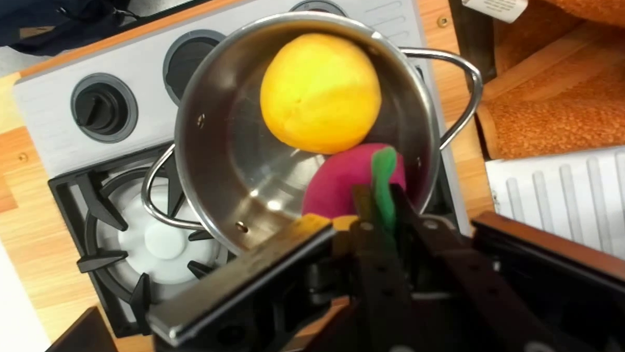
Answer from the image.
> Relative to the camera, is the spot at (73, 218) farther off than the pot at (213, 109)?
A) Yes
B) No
A
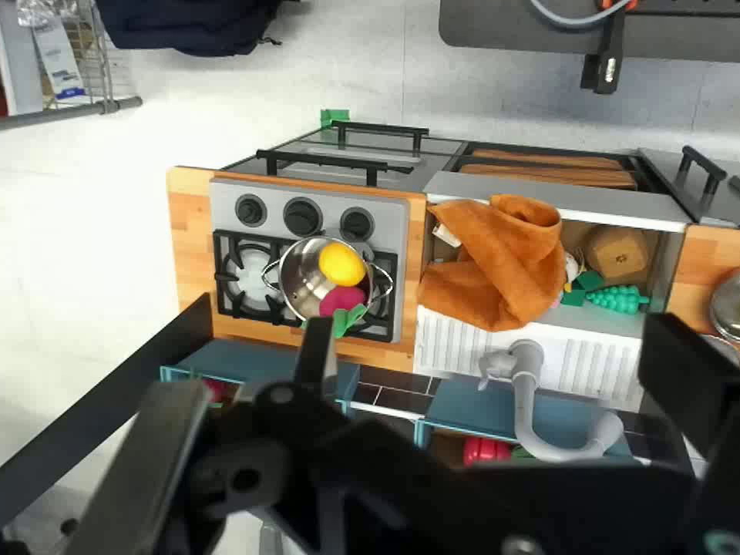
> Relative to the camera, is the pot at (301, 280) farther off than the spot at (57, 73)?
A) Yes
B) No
B
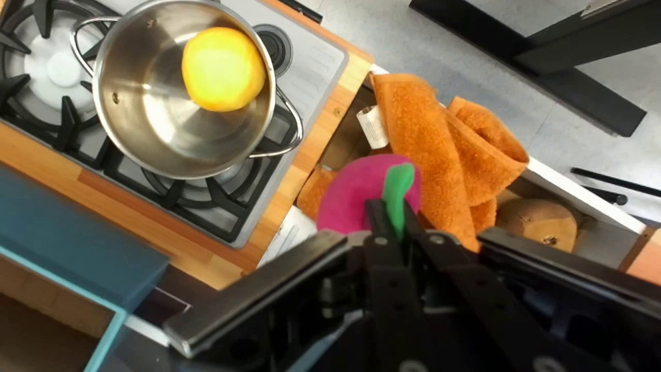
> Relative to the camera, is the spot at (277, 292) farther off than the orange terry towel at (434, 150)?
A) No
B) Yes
A
